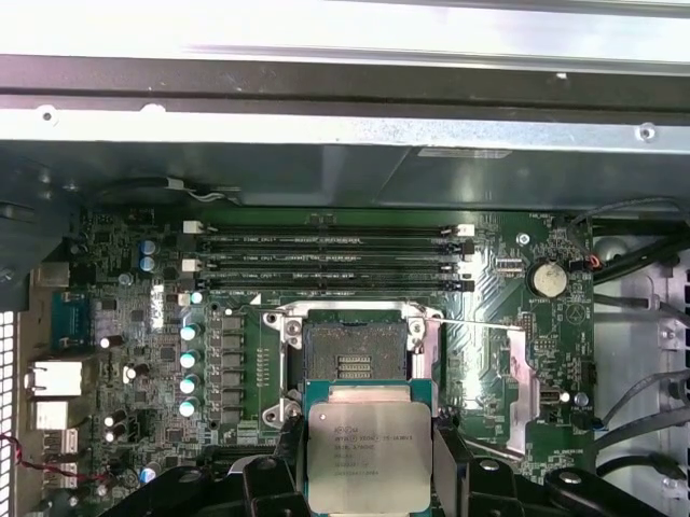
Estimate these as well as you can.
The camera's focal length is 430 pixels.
For this image, is pixel (355, 481) less than 8 centimetres away from the camera? Reply YES or NO.
NO.
For this image, is pixel (277, 201) less than 13 centimetres away from the camera? Reply YES or NO.
NO.
For this image, is pixel (49, 334) less than 30 centimetres away from the camera? Reply YES or NO.
YES.
For this image, is pixel (81, 273) less than 60 centimetres away from the camera? Reply YES or NO.
YES.
For this image, is pixel (634, 56) less than 40 centimetres away from the camera? Reply YES or NO.
YES.
For this image, is pixel (643, 81) less than 20 centimetres away from the camera? Reply YES or NO.
YES.
